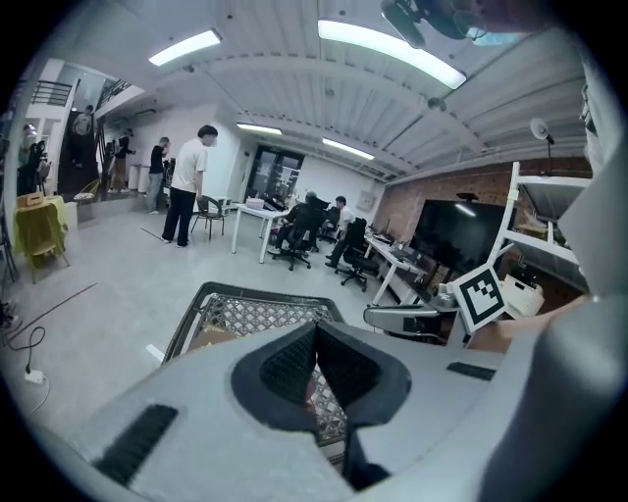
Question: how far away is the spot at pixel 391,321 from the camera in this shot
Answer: 18 cm

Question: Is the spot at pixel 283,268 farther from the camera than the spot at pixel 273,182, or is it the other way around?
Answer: the spot at pixel 273,182

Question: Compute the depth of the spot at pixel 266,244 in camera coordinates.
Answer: 205 cm

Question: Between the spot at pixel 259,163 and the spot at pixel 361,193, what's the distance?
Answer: 380 cm

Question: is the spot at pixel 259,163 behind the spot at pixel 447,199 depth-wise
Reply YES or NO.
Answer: YES

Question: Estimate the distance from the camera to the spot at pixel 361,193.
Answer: 466 cm

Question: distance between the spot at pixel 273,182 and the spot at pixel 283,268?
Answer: 392 cm

